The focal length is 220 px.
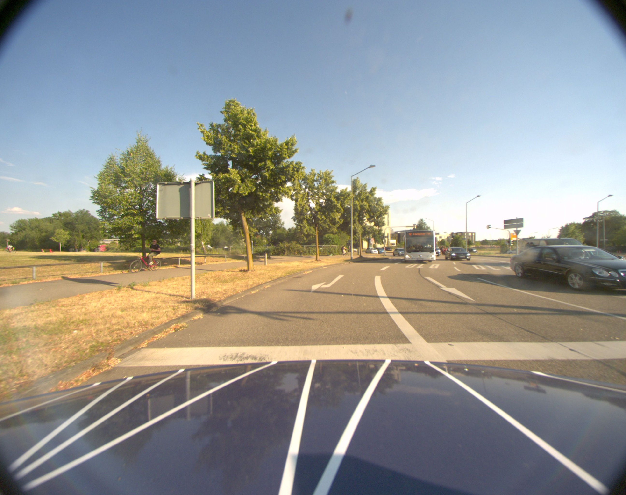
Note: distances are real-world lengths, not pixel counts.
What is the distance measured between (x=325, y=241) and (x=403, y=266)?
3508 cm

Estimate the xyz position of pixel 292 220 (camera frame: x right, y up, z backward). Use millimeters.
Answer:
(-2232, 3000, -22243)

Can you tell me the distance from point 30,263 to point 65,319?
16.2 metres

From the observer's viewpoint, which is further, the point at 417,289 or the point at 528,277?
the point at 528,277

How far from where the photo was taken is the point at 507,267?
10.7 m

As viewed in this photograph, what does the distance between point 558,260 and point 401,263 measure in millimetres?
11836

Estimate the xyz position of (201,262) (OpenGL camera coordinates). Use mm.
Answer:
(-9853, -1132, -19179)

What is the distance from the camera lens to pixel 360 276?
11835 millimetres

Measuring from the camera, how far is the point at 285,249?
39279 mm

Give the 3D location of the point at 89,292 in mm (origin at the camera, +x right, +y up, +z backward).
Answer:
(-7850, -1488, -7668)

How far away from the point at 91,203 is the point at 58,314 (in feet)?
36.3

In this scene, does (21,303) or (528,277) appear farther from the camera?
(528,277)

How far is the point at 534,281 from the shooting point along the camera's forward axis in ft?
29.6

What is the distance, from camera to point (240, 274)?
1213 cm

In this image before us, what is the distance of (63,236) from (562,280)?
84.4m

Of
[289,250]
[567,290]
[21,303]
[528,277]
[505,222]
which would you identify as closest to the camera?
[21,303]

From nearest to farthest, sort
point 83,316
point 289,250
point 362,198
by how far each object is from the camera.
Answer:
point 83,316 → point 362,198 → point 289,250

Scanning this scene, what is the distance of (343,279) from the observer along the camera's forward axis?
35.4 ft

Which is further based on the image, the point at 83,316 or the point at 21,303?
the point at 21,303

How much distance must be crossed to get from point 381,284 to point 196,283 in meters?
7.99

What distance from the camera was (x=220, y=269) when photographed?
605 inches

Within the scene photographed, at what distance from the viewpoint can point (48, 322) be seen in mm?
4685

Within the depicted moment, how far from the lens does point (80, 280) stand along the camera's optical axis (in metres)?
9.98
